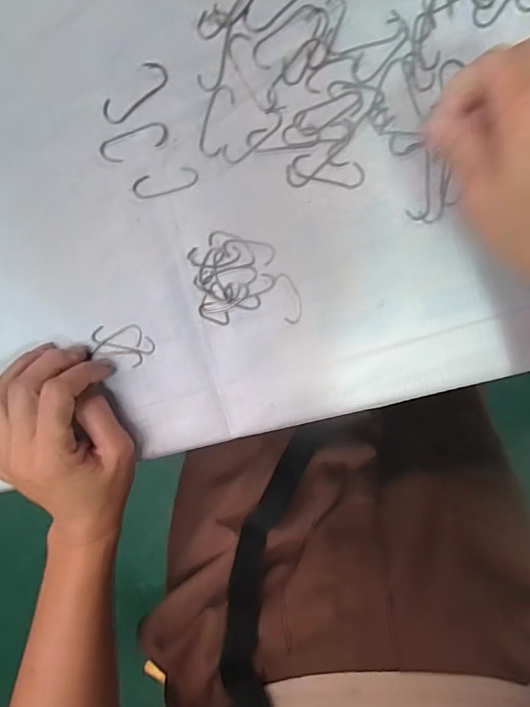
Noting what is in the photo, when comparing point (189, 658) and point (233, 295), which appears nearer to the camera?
point (233, 295)

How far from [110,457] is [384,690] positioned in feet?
0.700

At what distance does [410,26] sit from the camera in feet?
0.923

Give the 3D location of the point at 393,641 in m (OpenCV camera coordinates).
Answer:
(0.080, 0.179, 0.302)

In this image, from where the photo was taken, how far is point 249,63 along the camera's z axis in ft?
0.939

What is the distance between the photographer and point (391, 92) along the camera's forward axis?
0.946 feet

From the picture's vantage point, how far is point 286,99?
0.954ft

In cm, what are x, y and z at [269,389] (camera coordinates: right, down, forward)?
(0.3, 2.4, 32.0)

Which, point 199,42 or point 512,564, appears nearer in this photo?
point 199,42

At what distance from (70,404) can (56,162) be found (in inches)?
5.79

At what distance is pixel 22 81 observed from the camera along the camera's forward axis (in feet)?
0.939

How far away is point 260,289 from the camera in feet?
1.019

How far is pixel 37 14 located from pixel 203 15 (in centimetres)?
9.7

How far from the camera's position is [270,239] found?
12.04 inches

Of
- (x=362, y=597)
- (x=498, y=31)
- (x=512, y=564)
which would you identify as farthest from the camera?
(x=512, y=564)

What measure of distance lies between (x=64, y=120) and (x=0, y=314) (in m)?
0.128

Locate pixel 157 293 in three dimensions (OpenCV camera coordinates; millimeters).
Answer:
(-69, -39, 314)

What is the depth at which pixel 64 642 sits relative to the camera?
30.1 cm

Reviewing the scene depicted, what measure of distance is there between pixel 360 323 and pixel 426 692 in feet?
0.731

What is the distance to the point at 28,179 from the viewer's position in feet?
0.973

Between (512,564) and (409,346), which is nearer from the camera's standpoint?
(409,346)

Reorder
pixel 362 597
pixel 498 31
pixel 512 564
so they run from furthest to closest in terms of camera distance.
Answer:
pixel 512 564
pixel 362 597
pixel 498 31

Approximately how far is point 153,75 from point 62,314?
157 millimetres
